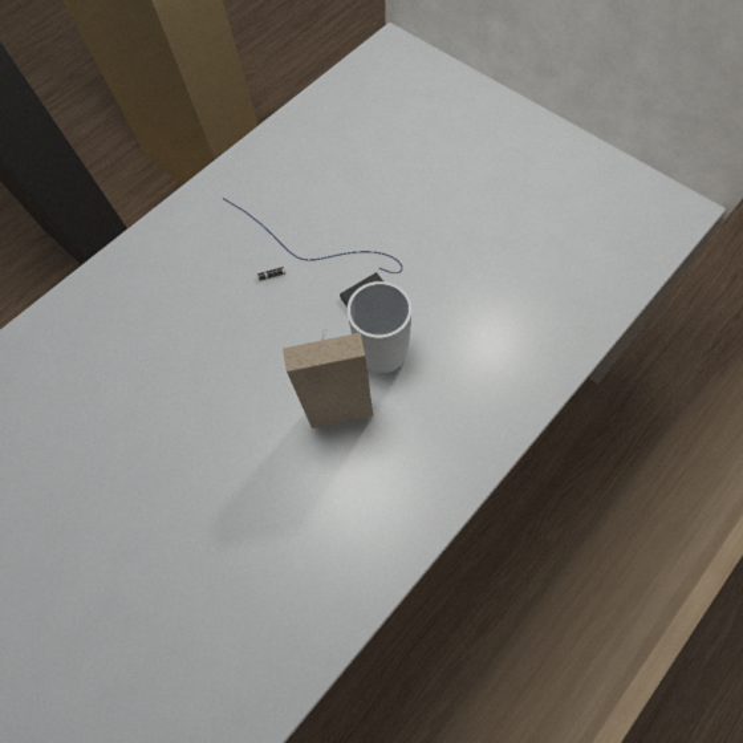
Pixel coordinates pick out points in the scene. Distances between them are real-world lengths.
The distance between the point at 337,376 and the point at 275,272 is 35.4 cm.
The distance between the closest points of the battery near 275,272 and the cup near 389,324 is 19.1 cm.
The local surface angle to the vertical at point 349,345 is 90 degrees.
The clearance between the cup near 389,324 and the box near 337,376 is 3.8 cm.
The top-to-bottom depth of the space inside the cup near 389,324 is 13.8 cm.
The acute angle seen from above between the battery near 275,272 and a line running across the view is 16 degrees.
